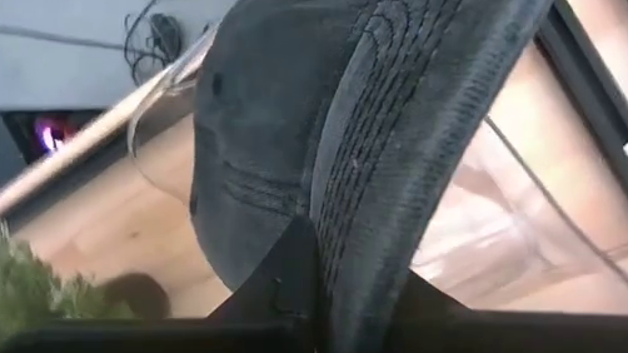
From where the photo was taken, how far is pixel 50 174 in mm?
356

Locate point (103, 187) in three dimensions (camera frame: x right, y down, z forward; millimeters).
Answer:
(-192, 10, 355)

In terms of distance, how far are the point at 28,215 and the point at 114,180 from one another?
107mm

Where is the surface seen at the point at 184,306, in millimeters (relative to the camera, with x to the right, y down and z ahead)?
(-117, 117, 360)

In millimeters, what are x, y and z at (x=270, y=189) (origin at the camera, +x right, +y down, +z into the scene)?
(-16, 5, 144)

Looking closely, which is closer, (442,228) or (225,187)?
(225,187)

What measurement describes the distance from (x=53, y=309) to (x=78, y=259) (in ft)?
0.57

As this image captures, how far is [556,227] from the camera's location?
0.29 m

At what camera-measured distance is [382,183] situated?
7.7 cm

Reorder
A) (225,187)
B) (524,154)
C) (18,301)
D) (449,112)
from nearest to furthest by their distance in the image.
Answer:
(449,112), (225,187), (18,301), (524,154)

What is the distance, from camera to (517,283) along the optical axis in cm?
30.5

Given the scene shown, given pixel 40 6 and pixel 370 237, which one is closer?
pixel 370 237

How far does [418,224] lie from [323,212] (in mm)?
33

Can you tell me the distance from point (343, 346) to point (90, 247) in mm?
368

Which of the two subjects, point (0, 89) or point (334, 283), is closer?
point (334, 283)

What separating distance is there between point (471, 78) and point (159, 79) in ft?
1.00

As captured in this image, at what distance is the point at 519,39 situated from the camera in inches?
2.65

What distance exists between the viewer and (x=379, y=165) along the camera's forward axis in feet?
0.26

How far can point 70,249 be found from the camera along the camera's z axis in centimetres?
37.1

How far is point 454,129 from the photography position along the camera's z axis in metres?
0.07

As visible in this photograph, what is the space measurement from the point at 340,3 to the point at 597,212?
0.817ft

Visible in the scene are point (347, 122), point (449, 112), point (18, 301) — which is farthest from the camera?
point (18, 301)

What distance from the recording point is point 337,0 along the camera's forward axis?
0.454 ft
